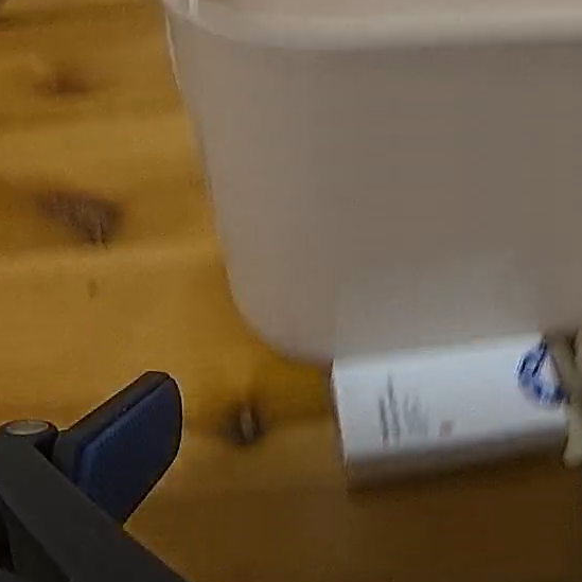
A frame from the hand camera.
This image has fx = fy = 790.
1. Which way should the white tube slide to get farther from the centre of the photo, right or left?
Right
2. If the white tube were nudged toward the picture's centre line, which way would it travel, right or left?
Left
